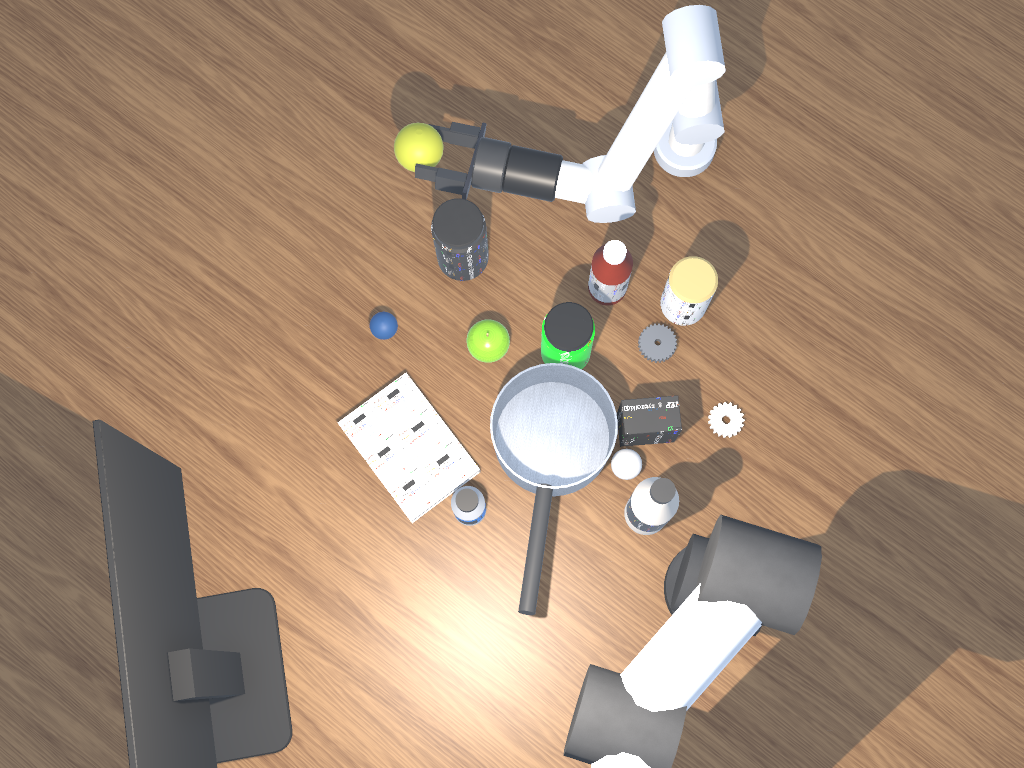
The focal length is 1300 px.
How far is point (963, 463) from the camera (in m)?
1.807
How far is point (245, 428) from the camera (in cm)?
182.7
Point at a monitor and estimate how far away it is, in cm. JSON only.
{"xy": [173, 627], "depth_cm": 153.5}
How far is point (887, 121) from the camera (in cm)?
191.9
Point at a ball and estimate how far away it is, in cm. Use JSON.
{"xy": [383, 325], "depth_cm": 181.8}
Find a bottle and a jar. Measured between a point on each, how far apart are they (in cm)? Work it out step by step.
Bottle: pixel (610, 273), depth: about 173.8 cm
Jar: pixel (567, 335), depth: about 170.6 cm
Gap in the image plane: about 10.3 cm
Depth gap = 173.8 - 170.6 = 3.2 cm
Total distance = sqrt(gap in the image plane^2 + depth gap^2) = sqrt(10.3^2 + 3.2^2) = 10.8 cm
